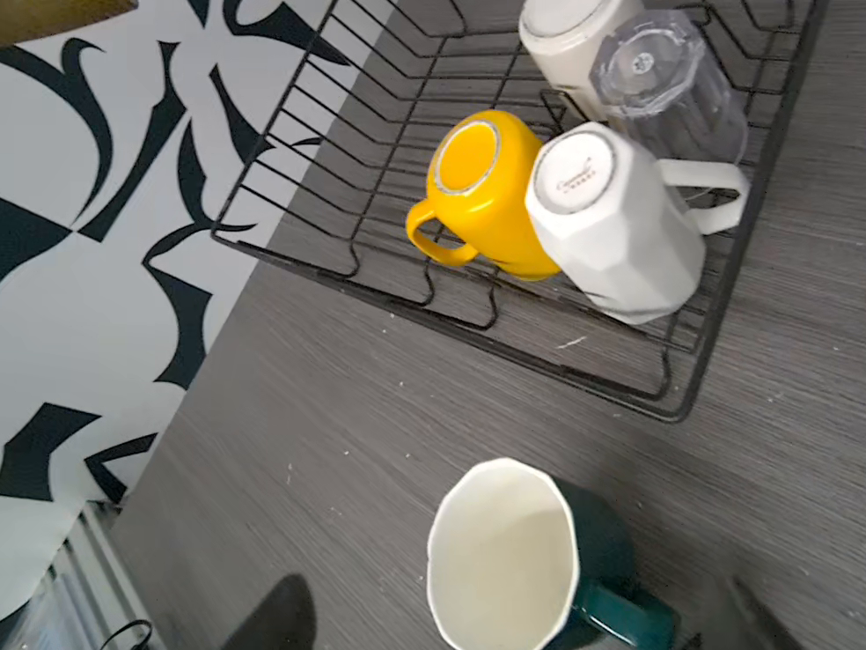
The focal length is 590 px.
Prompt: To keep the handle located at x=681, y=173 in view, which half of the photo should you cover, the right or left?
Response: left

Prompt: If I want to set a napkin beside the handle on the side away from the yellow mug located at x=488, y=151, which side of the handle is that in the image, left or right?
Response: right

